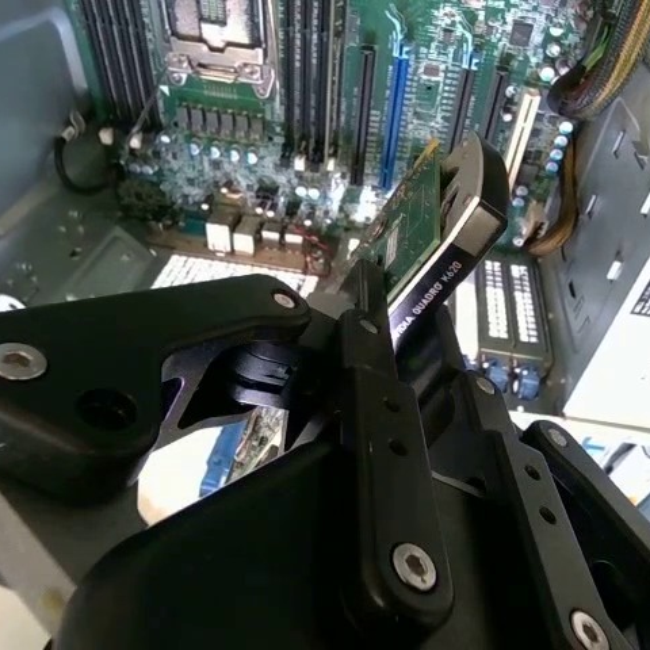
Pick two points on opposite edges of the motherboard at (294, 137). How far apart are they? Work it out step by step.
Actual size ≈ 30.4 cm
Endpoints: (118, 137), (569, 137)
Size in the image = 569 - 118 = 451 px
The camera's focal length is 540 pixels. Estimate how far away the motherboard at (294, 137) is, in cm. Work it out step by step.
Depth = focal length * actual size / size in the image = 540 * 30.4 / 451 = 36.4 cm
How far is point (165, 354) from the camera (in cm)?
8.0
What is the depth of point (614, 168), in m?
0.29
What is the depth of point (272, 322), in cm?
10.3
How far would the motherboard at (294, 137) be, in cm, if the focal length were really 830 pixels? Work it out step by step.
Depth = focal length * actual size / size in the image = 830 * 30.4 / 451 = 55.9 cm
